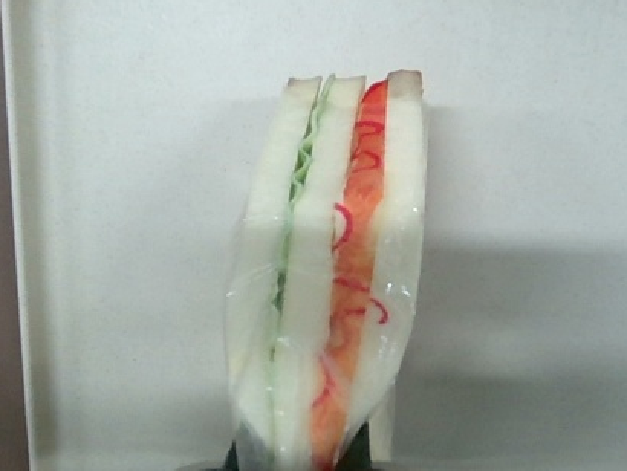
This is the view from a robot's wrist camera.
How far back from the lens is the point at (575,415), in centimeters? 24.8 cm.
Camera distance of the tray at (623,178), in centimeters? 23.3 cm.
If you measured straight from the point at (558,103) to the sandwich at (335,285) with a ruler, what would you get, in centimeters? 14.9 cm.
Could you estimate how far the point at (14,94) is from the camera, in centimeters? 23.8 cm.
